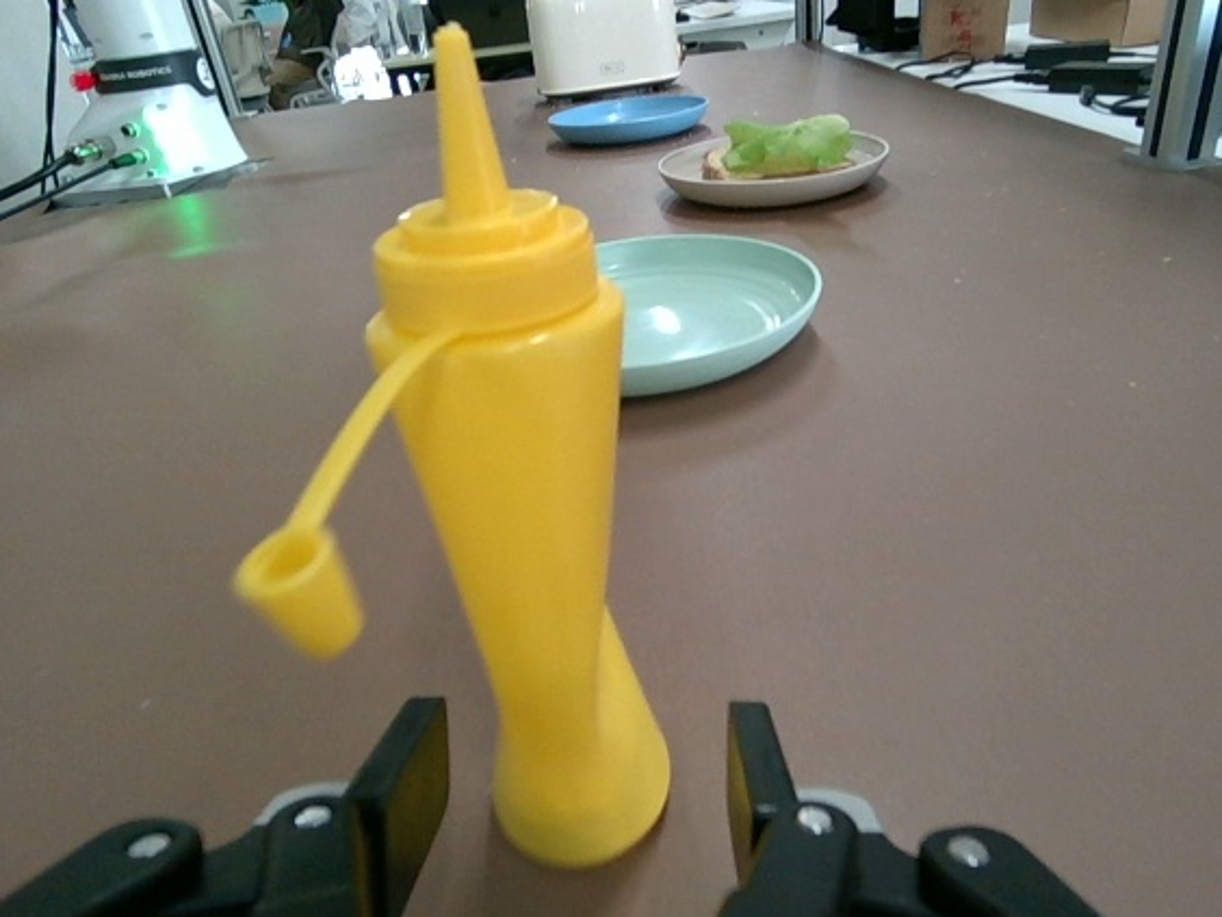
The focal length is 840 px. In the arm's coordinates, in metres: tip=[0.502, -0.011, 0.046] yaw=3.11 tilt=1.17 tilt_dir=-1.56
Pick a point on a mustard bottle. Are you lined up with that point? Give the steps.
Mustard bottle: pixel (495, 337)
Spot straight below the gripper: (627, 899)
Gap right in the picture ~ -0.003 m
Gap up in the picture ~ 0.010 m
Picture right, in the arm's axes = (cos(yaw), sin(yaw)) = (cos(3.11), sin(3.11)) = (-1.000, 0.032)
Picture up, in the arm's axes = (-sin(yaw), cos(yaw)) = (-0.032, -1.000)
Move = gap right * picture right + gap up * picture up = -0.003 * (-1.000, 0.032) + 0.010 * (-0.032, -1.000) = (0.003, -0.010) m
Goal = tip + move = (0.502, -0.011) + (0.003, -0.010) = (0.505, -0.021) m
Length of the move = sqrt(0.003**2 + (-0.010)**2) = 0.010 m
Lined up (within 0.02 m)? 0.010 < 0.02, so yes
